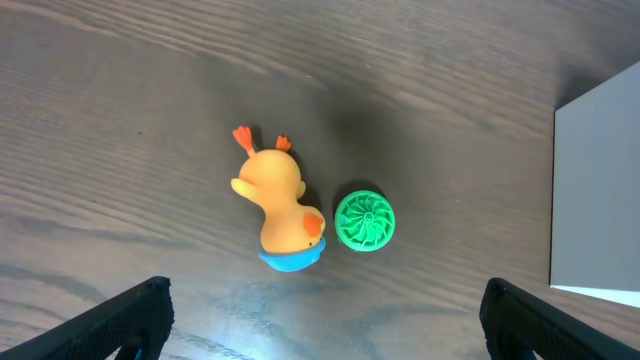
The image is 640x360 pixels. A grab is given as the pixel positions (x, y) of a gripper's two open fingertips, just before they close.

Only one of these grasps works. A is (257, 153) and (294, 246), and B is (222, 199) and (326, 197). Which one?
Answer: B

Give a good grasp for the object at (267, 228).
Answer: [[230, 192], [332, 211]]

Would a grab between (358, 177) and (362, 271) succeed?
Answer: Yes

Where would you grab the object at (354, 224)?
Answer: [[339, 188], [384, 258]]

